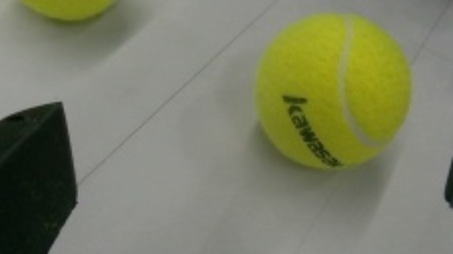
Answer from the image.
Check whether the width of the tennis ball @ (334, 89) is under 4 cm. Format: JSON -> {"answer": false}
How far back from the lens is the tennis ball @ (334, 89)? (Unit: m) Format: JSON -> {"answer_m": 0.160}
